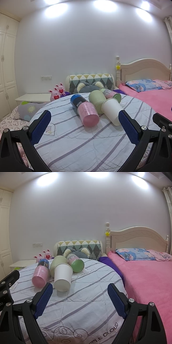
From the lens, the white paper cup located at (62,278) is about 9 inches away.
Taking depth into account, the pink-and-green cup located at (75,263) and pixel (138,210) are 65 inches apart.
Of the two, the pink-and-green cup located at (75,263) and pixel (39,233), the farther is pixel (39,233).
Of the pair pixel (86,204) and pixel (95,318), the one farther out is pixel (86,204).
The z-distance from the camera to pixel (128,202) is 43 inches.
Relative to the camera, pixel (66,207) sits at a depth of 46 inches.
Pixel (138,210) and pixel (44,296) differ in depth, and the closer of them is pixel (44,296).
